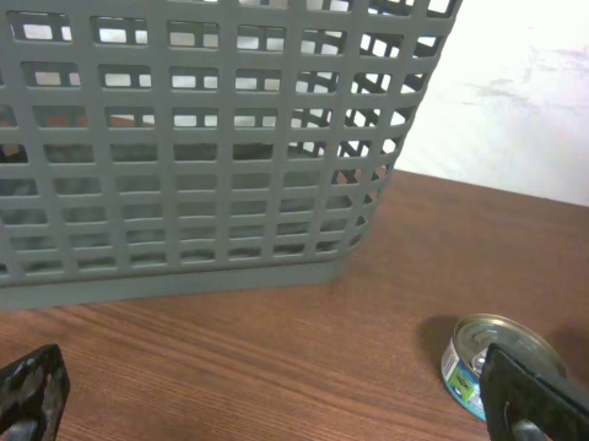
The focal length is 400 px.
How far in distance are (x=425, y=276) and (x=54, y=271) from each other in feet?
1.086

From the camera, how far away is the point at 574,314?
0.382m

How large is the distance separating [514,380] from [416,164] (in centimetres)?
55.7

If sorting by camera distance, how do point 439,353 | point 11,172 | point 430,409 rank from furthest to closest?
1. point 439,353
2. point 430,409
3. point 11,172

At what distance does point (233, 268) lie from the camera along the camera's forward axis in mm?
334

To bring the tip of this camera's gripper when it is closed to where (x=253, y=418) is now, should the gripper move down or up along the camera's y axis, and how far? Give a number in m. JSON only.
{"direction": "down", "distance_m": 0.095}

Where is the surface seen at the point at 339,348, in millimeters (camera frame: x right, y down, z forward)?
(35, 101, 314)

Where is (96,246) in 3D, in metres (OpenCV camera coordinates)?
(-0.145, 0.019, 0.284)

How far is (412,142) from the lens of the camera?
0.593 m

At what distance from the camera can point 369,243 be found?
44.4cm

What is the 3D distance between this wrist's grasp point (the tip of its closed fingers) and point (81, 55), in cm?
18.0

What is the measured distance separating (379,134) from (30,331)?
0.295 metres

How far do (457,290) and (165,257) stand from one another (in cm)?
27.4

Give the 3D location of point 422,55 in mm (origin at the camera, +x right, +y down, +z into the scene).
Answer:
(77, -100, 243)

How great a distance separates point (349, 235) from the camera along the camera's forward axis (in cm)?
34.0

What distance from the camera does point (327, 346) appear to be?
315mm

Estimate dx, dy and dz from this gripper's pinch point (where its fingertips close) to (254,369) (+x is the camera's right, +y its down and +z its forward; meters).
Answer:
(-0.025, 0.074, 0.195)

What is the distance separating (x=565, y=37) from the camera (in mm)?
490

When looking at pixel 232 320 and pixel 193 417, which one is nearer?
pixel 193 417

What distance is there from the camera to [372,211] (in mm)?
333

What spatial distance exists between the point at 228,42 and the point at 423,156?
18.04 inches

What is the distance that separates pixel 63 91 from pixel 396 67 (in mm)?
185

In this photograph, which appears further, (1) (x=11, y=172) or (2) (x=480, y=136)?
(2) (x=480, y=136)

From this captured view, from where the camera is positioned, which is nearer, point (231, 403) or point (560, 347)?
point (231, 403)

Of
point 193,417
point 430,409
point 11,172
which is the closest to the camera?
point 11,172

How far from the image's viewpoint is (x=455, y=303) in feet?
1.232

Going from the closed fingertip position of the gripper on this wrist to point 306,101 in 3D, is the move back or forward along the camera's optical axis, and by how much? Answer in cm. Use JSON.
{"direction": "forward", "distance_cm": 14.0}
